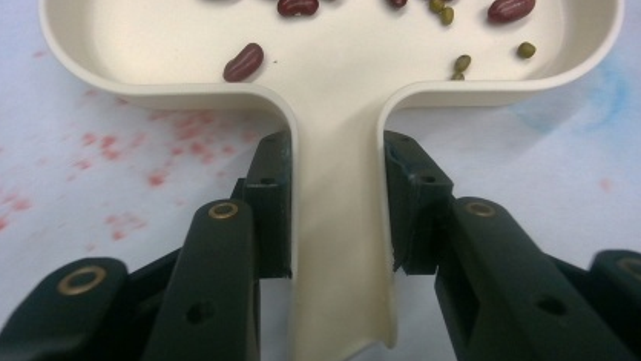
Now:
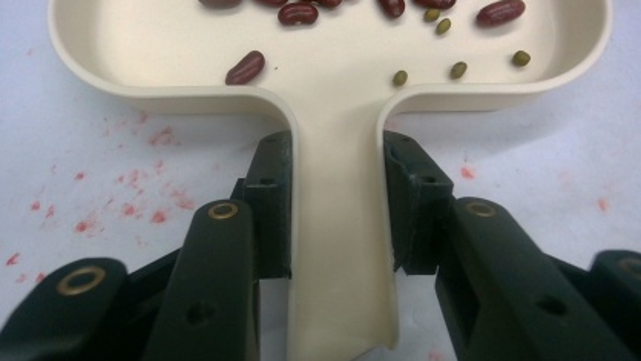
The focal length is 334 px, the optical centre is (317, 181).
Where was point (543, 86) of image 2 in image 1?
moved
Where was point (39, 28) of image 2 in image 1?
out of view
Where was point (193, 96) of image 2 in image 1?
moved
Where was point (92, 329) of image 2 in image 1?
on the gripper
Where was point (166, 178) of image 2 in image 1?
out of view
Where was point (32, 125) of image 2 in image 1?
out of view
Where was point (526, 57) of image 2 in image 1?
moved
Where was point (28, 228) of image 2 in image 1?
out of view
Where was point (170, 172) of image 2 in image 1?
out of view
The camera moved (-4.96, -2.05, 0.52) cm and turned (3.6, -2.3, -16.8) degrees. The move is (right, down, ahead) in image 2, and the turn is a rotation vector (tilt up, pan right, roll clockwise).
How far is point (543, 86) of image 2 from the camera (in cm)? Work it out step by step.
In image 1: it moved, so can't triangulate
Depth by eye ≈ 8.7 cm
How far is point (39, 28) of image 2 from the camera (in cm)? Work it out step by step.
In image 1: out of view, so can't triangulate
Depth by eye ≈ 12.1 cm
